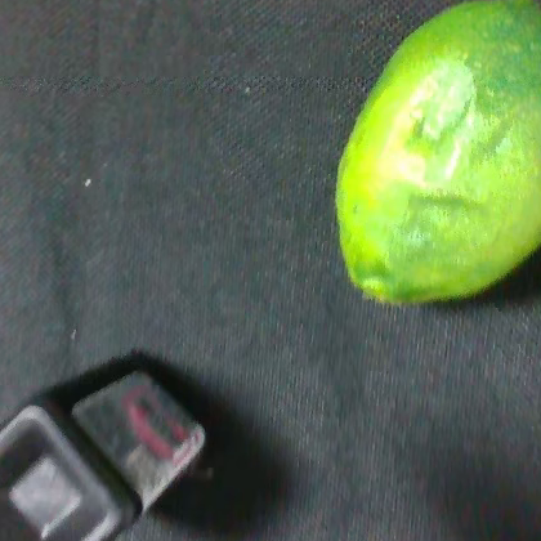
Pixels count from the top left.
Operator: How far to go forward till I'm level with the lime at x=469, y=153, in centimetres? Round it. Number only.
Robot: 9
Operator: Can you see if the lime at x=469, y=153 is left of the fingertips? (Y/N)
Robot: N
